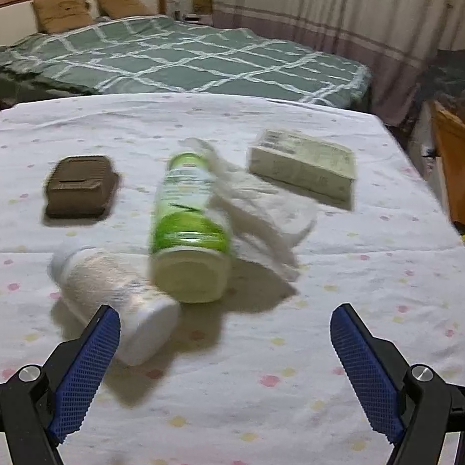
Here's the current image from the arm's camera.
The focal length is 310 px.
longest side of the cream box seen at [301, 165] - 115 mm
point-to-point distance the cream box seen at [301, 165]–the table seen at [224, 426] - 251 mm
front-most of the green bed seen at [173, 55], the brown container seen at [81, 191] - the brown container
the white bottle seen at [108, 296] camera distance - 157 mm
